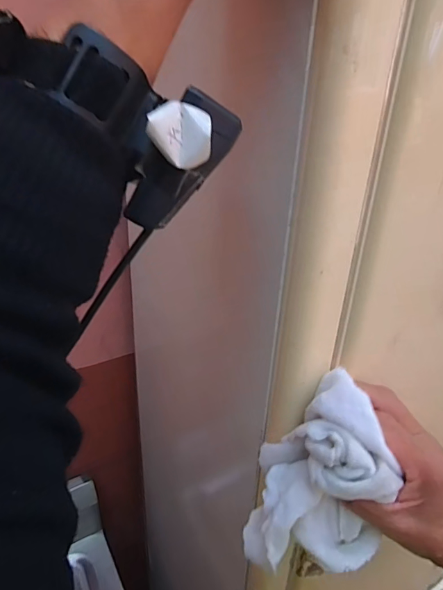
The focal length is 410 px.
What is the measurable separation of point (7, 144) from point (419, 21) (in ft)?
0.647

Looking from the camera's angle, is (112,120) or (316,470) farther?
(316,470)

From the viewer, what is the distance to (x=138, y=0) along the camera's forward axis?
0.167 m

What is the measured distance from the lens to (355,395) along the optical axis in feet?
0.876

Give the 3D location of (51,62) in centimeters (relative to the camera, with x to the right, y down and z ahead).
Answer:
(-6.8, -9.3, 16.4)

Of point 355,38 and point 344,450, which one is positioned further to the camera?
point 344,450

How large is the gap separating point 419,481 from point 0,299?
0.258 metres

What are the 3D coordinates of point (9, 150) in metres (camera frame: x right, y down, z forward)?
(-0.082, -0.056, 0.159)

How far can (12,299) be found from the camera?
0.547 feet

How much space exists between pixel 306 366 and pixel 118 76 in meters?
0.204

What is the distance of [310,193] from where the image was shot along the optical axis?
0.232 m

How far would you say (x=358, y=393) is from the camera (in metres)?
0.269

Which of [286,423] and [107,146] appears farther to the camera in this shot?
[286,423]

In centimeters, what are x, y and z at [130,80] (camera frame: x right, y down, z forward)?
(-3.9, -9.1, 17.4)

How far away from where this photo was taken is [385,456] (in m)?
0.254

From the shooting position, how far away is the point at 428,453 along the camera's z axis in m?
0.266

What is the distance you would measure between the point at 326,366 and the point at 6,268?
211 millimetres

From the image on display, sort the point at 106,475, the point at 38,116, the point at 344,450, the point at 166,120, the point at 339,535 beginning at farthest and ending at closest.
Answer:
1. the point at 106,475
2. the point at 339,535
3. the point at 344,450
4. the point at 166,120
5. the point at 38,116

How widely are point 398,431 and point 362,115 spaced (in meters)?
0.189

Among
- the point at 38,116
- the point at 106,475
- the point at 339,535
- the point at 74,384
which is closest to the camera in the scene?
the point at 38,116

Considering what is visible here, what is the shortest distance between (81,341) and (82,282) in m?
0.435

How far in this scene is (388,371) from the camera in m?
0.314

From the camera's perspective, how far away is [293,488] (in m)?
0.274
